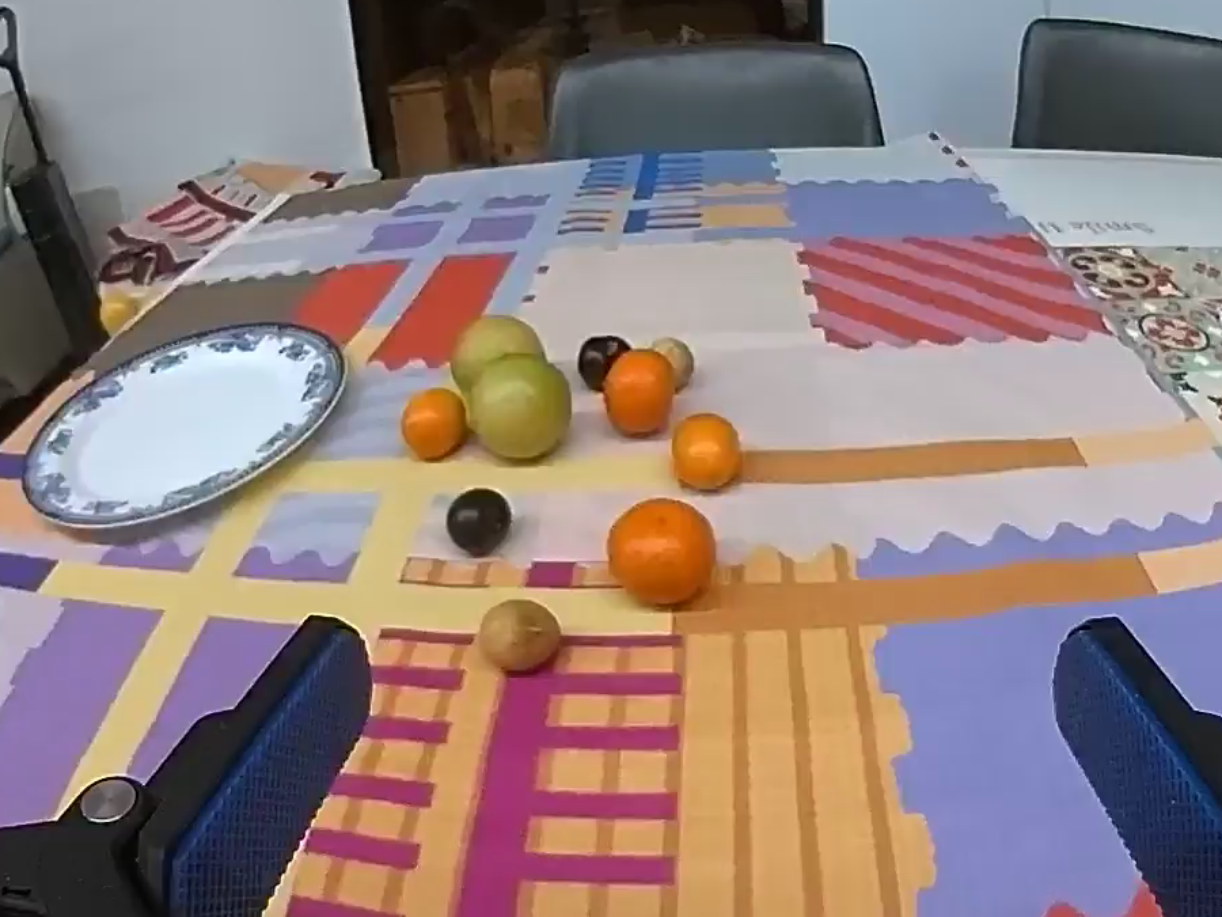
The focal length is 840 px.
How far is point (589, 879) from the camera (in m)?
0.210
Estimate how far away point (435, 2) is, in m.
1.424
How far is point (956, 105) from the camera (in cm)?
131.8
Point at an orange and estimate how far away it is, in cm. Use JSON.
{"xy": [657, 545], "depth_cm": 29.6}
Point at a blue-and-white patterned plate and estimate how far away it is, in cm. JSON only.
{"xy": [205, 410], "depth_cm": 43.6}
